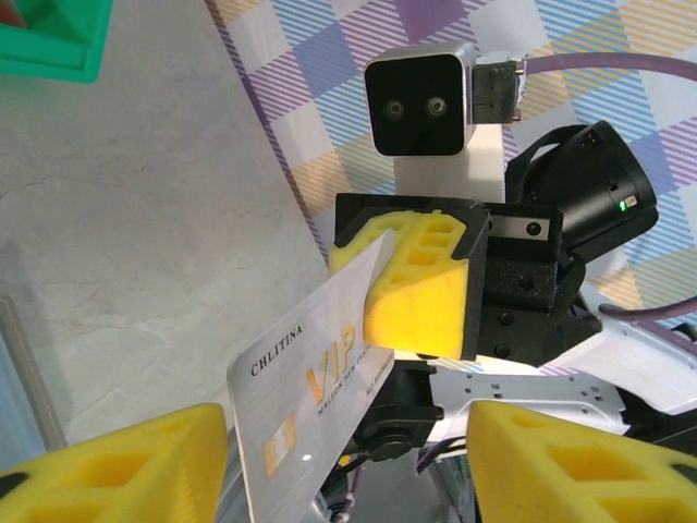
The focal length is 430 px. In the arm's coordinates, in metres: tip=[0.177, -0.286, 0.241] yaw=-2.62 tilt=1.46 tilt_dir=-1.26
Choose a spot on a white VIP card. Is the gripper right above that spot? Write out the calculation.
White VIP card: pixel (305, 403)
Where the gripper would land: (303, 437)
Offset right in the image ≈ -0.004 m
Offset up in the image ≈ 0.006 m
Image right, in the arm's axes = (cos(yaw), sin(yaw)) = (cos(-2.62), sin(-2.62)) = (-0.867, -0.498)
Image up, in the arm's axes = (-sin(yaw), cos(yaw)) = (0.498, -0.867)
Move = offset right × image right + offset up × image up = -0.004 × (-0.867, -0.498) + 0.006 × (0.498, -0.867) = (0.006, -0.003) m
New position = tip + move = (0.177, -0.286) + (0.006, -0.003) = (0.183, -0.289) m
Length of the move = √(0.006² + (-0.003)²) = 0.007 m
Lined up (within 0.02 m)? 0.007 < 0.02, so yes
